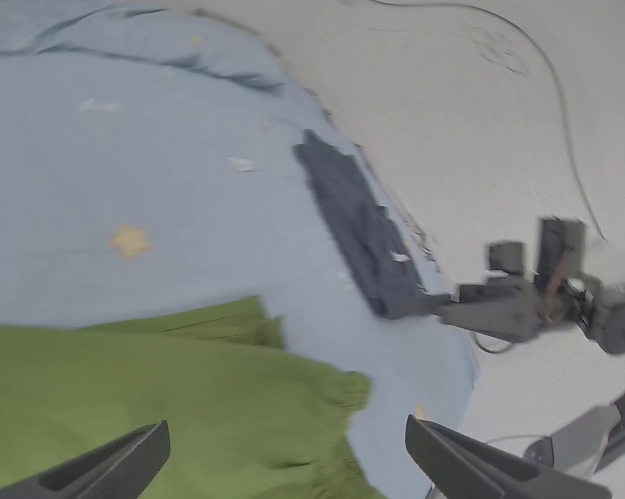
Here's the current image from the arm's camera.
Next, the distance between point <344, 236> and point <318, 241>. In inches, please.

2.5in

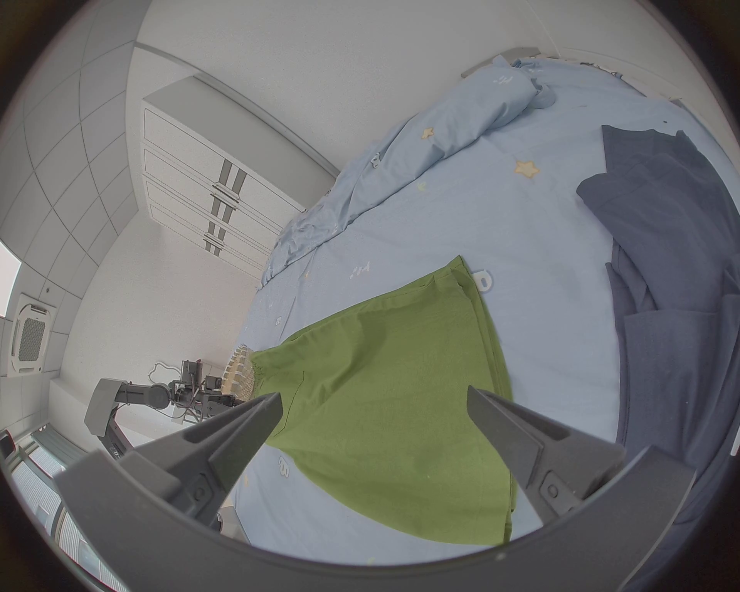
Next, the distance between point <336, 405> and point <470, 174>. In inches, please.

16.2in

